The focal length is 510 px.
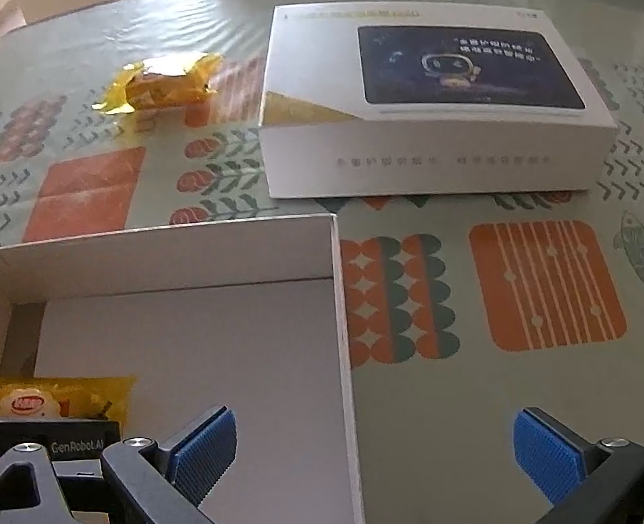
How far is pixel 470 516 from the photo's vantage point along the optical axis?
0.796 feet

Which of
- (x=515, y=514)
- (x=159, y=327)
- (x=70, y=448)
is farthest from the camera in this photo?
(x=159, y=327)

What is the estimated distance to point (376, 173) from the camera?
35.1 cm

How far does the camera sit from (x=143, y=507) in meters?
0.068

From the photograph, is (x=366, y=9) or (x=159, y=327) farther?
(x=366, y=9)

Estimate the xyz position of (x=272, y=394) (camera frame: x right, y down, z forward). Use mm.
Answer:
(-29, 75, 282)

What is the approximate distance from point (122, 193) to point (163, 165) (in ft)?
0.136

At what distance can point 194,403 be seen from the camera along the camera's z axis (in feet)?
0.923

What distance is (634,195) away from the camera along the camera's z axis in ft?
1.199

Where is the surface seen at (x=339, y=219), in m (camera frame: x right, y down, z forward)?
(0.012, -0.031, 0.364)

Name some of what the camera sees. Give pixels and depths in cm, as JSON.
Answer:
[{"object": "closed printed carton", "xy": [436, 123], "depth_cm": 31.7}, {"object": "box", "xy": [344, 370], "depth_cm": 22.2}, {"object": "packet", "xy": [46, 399], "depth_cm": 23.9}, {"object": "desk", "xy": [573, 399], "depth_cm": 27.5}]

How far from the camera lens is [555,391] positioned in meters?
0.279

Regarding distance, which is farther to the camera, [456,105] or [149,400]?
[456,105]

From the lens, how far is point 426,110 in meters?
0.320

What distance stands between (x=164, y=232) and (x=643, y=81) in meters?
0.516

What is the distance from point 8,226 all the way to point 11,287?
106 mm

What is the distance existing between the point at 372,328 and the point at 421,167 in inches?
4.68

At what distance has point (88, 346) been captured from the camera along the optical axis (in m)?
0.306
